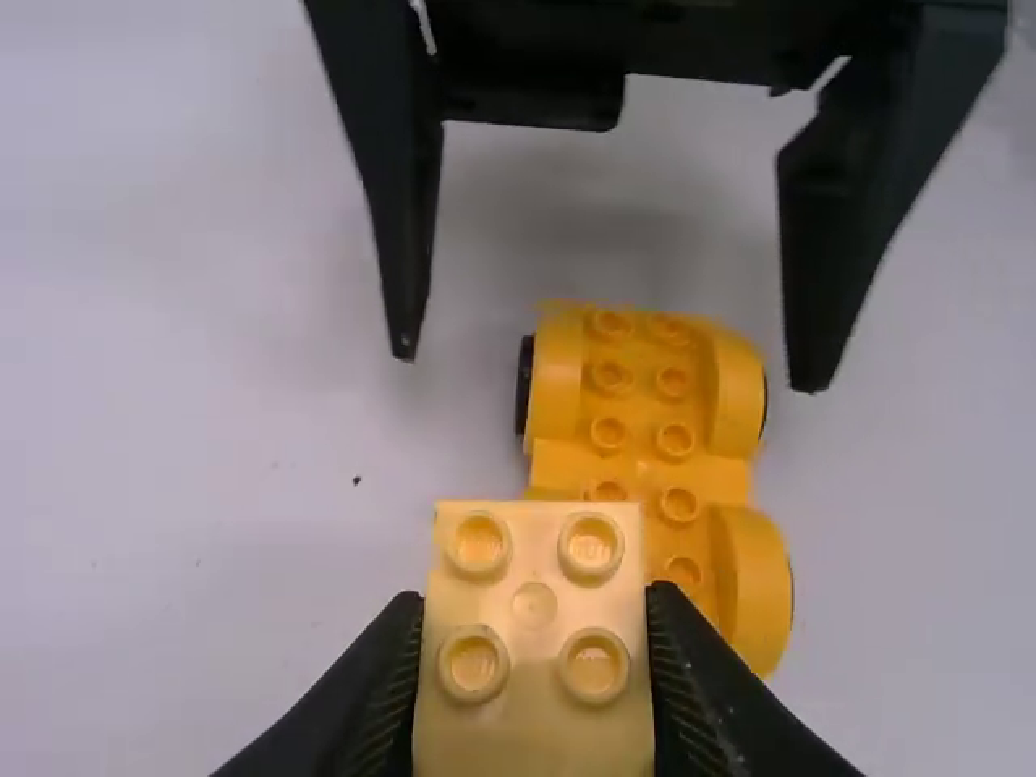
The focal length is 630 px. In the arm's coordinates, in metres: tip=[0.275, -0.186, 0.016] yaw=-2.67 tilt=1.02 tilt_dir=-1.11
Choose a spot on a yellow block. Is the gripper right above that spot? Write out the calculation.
Yellow block: at (534, 687)
Spot straight below the gripper: (535, 623)
Error right in the image ≈ -0.001 m
Error up in the image ≈ -0.010 m
Image right, in the arm's axes = (cos(yaw), sin(yaw)) = (cos(-2.67), sin(-2.67)) = (-0.891, -0.454)
Image up, in the arm's axes = (-sin(yaw), cos(yaw)) = (0.454, -0.891)
Move = error right · image right + error up · image up = -0.001 · (-0.891, -0.454) + (-0.010) · (0.454, -0.891) = (-0.004, 0.009) m
New position = tip + move = (0.275, -0.186) + (-0.004, 0.009) = (0.271, -0.177) m
Distance to move = √((-0.004)² + 0.009²) = 0.010 m
Lined up (within 0.02 m)? 0.010 < 0.02, so yes
